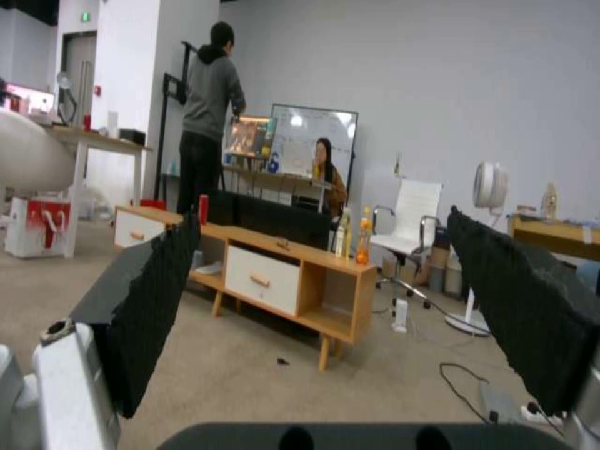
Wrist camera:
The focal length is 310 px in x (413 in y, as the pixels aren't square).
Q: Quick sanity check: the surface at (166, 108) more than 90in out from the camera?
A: Yep.
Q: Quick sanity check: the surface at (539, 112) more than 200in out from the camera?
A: Nope.
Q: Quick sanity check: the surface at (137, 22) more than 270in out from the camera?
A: Nope.
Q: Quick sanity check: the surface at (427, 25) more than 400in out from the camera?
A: Nope.
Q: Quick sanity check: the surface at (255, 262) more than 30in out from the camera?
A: Yep.
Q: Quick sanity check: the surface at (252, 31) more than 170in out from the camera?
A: Yep.
